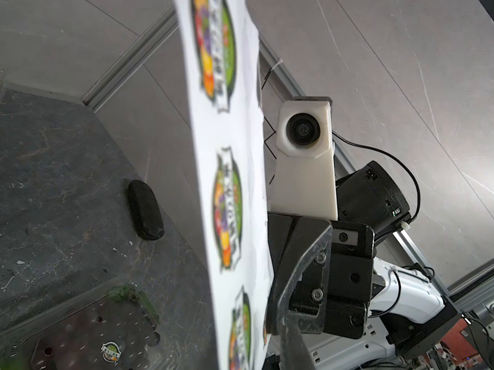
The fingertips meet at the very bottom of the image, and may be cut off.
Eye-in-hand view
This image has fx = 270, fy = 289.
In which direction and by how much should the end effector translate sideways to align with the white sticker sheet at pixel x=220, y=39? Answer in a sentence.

Centering the tool tip on the white sticker sheet calls for a sideways translation of 1.0 cm left.

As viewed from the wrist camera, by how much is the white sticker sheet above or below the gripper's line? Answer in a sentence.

In the wrist view, the vertical jog that puts the tool tip in line with the white sticker sheet is 8.8 cm up.

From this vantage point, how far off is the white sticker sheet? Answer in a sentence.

Relative to the camera, the white sticker sheet sits at a depth of 5.9 cm.

